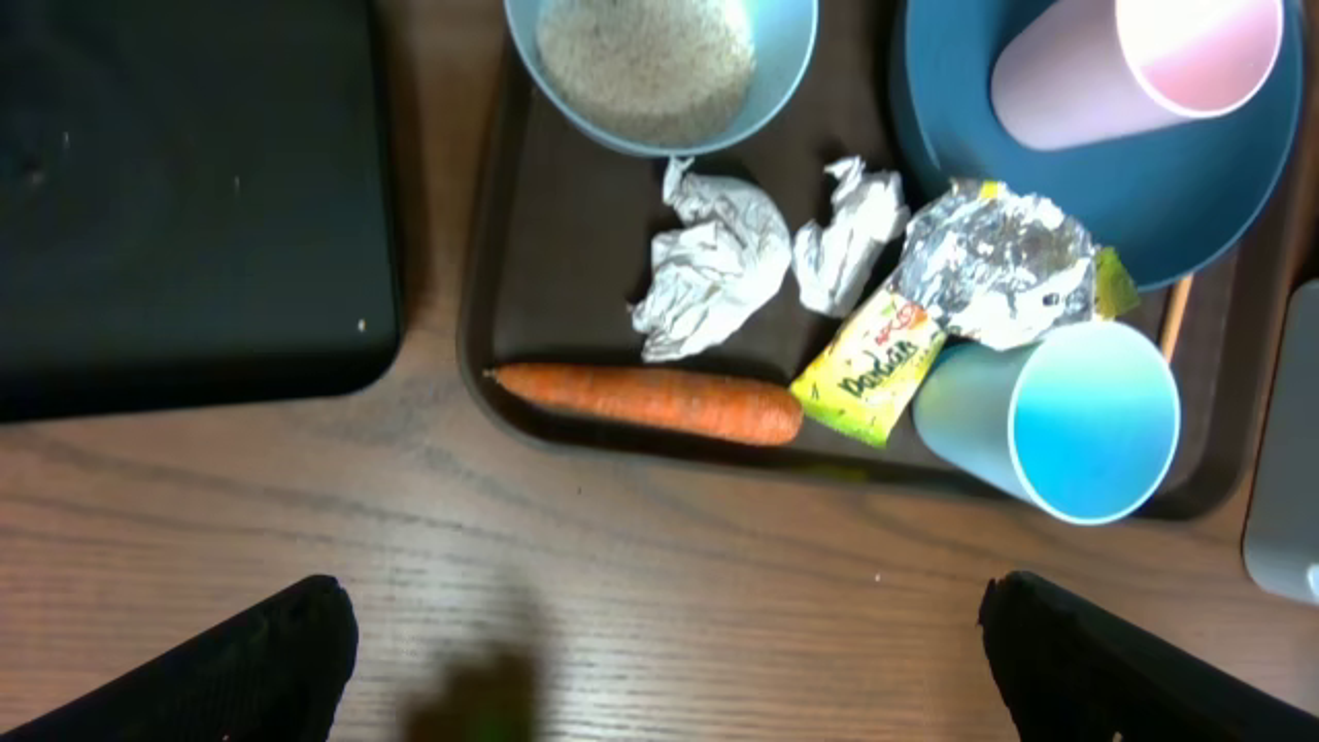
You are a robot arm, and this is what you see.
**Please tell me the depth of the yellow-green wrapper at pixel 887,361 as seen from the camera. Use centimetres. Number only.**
29.4

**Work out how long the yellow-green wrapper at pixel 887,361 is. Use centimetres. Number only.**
6.7

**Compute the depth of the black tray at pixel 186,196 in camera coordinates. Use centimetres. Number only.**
26.0

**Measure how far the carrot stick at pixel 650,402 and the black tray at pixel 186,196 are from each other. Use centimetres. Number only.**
20.0

